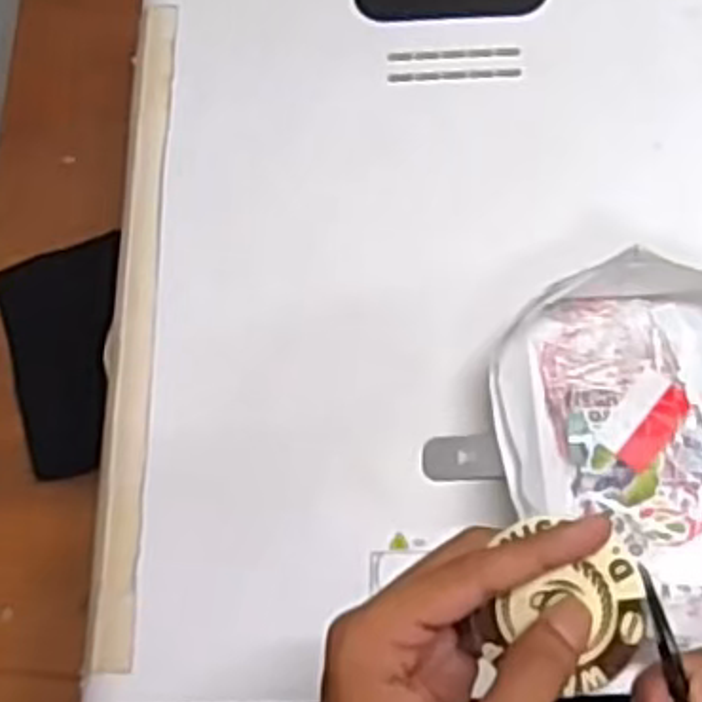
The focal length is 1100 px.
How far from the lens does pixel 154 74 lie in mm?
701

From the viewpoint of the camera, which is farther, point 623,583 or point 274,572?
point 274,572

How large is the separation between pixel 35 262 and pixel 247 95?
0.857ft

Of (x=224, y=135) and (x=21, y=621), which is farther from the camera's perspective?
(x=21, y=621)

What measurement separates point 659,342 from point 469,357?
105 mm

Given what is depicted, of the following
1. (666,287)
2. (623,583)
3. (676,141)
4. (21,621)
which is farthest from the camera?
(21,621)

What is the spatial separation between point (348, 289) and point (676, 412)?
0.642 feet

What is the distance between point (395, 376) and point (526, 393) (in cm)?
8.2

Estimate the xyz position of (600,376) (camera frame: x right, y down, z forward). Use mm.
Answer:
(135, 14, 590)

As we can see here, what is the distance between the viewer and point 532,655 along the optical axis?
36.4cm

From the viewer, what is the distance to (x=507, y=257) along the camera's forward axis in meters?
0.632

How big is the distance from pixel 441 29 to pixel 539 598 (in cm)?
41.7

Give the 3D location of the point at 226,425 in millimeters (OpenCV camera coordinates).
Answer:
(-68, 41, 620)

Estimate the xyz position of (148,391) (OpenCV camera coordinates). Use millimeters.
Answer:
(-113, 22, 634)

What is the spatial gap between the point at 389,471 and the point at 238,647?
117 millimetres

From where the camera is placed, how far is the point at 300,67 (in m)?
0.689

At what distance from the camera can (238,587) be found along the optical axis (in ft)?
1.935

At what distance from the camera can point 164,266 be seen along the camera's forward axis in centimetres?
65.5

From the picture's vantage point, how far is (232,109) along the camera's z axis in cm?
68.2

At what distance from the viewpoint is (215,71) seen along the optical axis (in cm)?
69.3

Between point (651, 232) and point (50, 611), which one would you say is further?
point (50, 611)

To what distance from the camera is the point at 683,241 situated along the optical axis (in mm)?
624

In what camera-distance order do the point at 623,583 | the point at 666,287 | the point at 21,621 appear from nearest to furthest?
the point at 623,583, the point at 666,287, the point at 21,621
